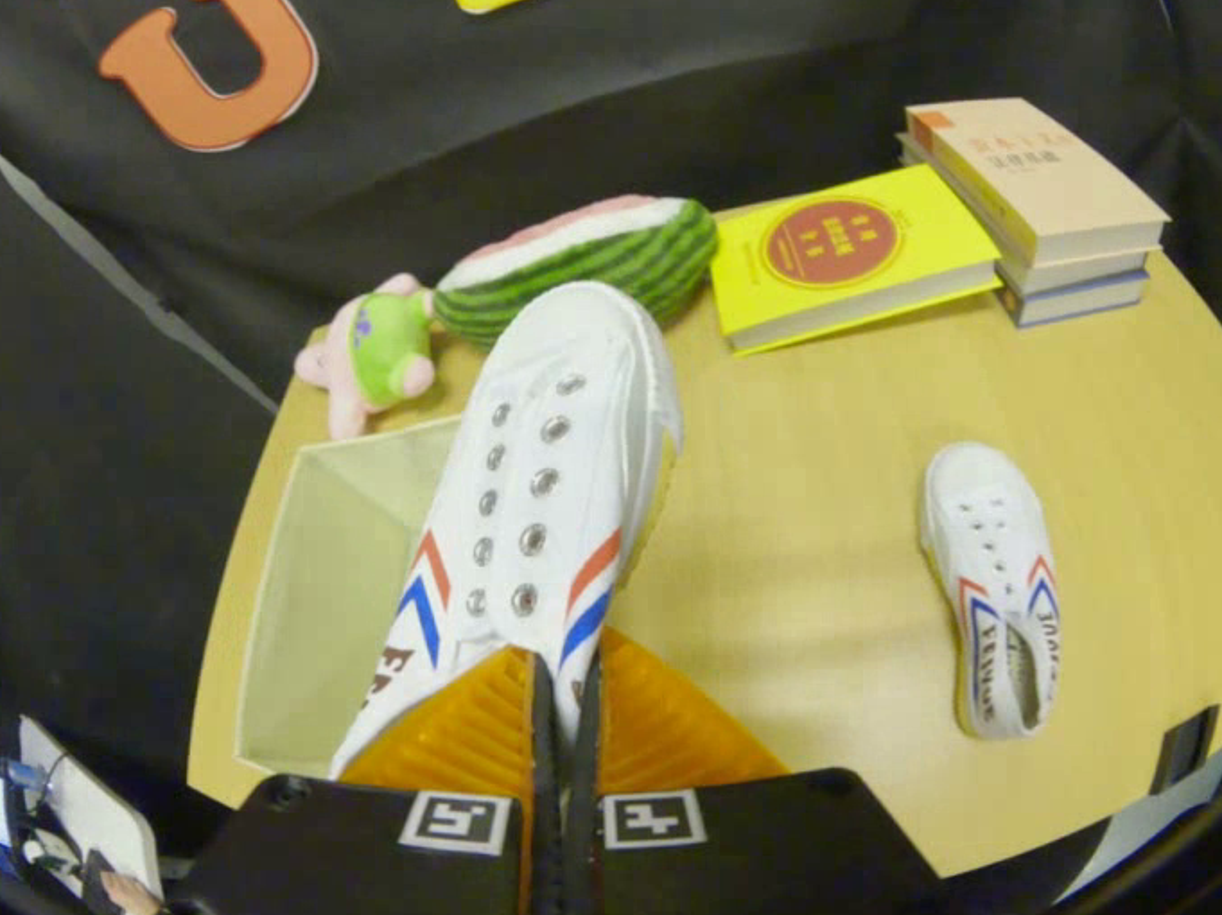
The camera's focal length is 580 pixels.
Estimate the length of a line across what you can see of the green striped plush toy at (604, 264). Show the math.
Actual span: about 27.7 cm
Edge pixels: (435, 290), (715, 247)
Span in pixels = sqrt((715 - 435)^2 + (290 - 247)^2) = 283 px
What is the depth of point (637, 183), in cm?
67.6
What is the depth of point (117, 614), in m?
0.728
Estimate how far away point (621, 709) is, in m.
0.098
